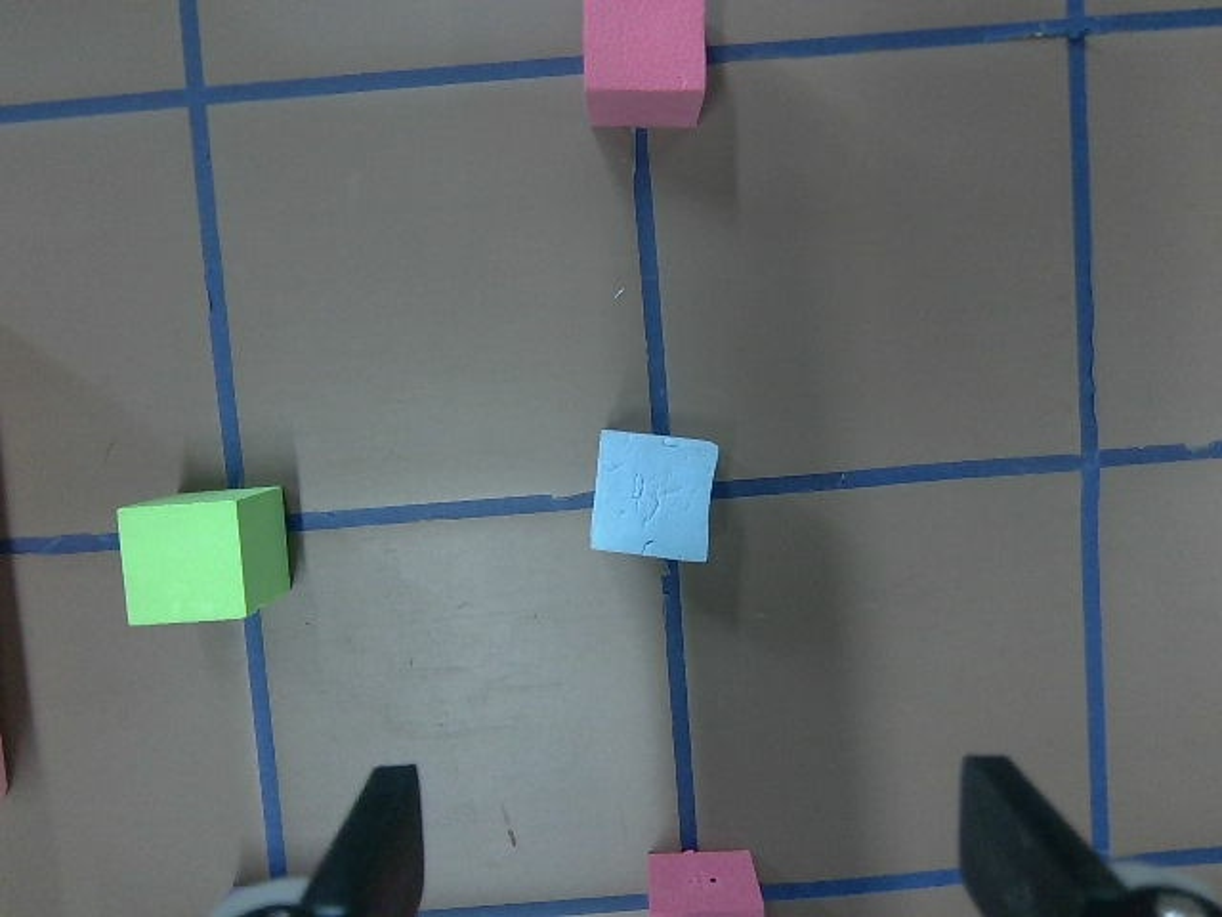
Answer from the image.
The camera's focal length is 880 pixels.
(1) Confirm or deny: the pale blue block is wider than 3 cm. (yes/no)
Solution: Yes.
